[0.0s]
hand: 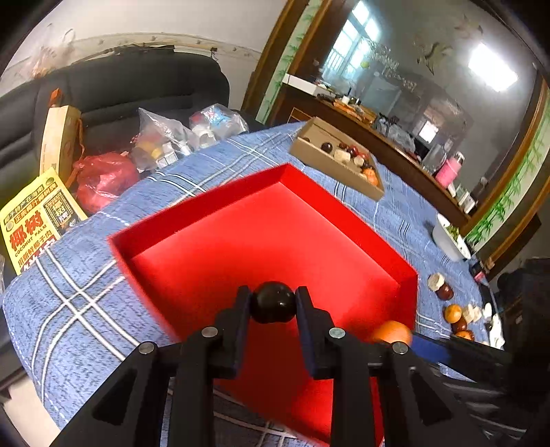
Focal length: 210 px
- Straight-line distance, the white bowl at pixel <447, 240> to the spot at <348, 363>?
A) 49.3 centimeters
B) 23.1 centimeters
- A) 49.3 centimeters
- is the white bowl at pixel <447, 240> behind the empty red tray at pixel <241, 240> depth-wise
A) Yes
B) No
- A) Yes
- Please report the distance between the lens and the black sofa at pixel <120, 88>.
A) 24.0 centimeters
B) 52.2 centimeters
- B) 52.2 centimeters
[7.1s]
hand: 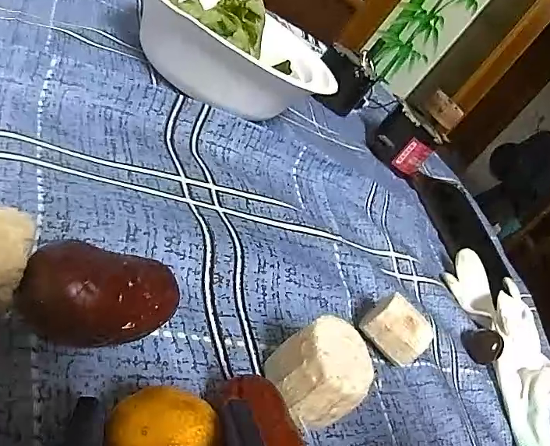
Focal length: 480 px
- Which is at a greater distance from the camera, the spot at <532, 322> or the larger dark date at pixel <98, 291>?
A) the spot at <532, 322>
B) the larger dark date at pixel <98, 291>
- A) the spot at <532, 322>
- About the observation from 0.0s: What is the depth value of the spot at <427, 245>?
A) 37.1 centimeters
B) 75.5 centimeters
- A) 37.1 centimeters
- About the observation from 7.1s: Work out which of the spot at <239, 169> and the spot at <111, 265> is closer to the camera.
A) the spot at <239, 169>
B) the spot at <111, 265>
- B) the spot at <111, 265>
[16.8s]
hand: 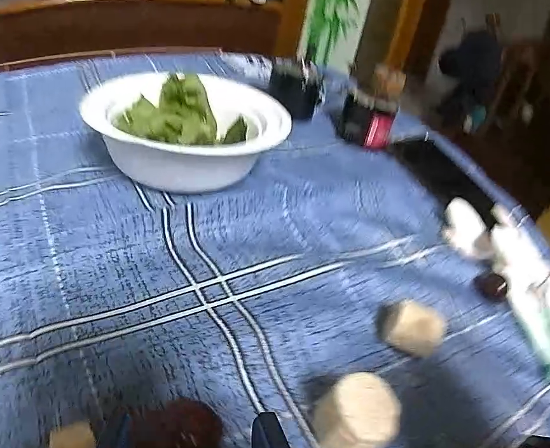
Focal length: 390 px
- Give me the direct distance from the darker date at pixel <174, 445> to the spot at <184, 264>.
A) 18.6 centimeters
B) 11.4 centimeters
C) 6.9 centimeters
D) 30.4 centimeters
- B) 11.4 centimeters
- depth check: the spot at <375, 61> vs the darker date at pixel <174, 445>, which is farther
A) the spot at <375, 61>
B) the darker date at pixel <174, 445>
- A) the spot at <375, 61>
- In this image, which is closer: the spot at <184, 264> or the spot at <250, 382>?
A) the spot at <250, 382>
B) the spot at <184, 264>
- A) the spot at <250, 382>
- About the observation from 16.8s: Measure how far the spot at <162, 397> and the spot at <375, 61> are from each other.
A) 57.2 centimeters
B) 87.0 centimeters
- B) 87.0 centimeters
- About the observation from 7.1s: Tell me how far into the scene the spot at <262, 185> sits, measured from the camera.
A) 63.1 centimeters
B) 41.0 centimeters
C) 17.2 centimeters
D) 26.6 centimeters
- D) 26.6 centimeters
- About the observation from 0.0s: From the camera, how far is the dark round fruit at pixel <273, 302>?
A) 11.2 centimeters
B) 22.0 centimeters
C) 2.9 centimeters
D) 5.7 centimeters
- A) 11.2 centimeters
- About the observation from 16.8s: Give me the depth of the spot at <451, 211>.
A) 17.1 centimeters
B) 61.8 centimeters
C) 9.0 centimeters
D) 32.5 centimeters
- D) 32.5 centimeters
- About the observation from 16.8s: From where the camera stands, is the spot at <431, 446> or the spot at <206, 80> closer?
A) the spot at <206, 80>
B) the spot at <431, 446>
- B) the spot at <431, 446>
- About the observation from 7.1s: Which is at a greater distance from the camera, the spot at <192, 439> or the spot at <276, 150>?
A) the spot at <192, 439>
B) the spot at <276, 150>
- B) the spot at <276, 150>
